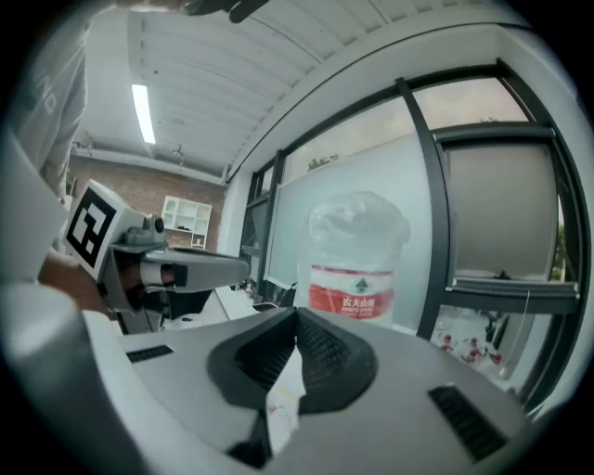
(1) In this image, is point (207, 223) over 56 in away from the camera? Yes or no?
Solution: yes
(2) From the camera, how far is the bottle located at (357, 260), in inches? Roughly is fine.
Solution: 10 in
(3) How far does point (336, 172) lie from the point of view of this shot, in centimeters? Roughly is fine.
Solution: 113 cm
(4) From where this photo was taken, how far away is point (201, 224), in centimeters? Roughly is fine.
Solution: 269 cm
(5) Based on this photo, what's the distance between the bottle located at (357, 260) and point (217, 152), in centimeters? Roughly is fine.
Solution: 323 cm
